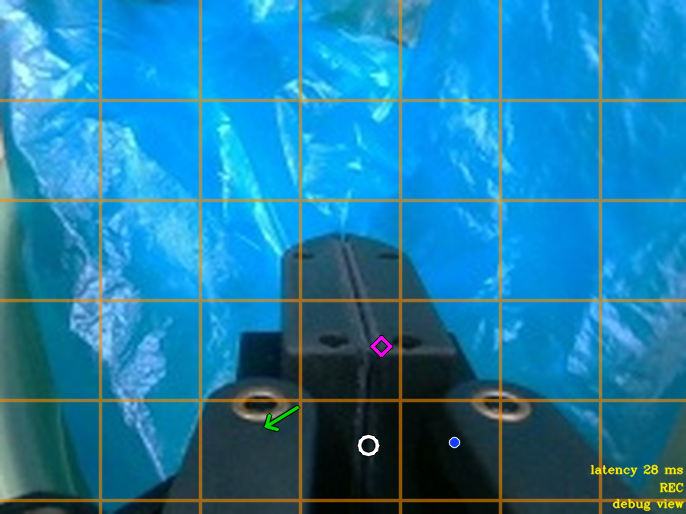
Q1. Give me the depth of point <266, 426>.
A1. about 0.067 m

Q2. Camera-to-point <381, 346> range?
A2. about 0.079 m

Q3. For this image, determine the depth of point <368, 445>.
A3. about 0.080 m

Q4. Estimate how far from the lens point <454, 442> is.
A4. about 0.069 m

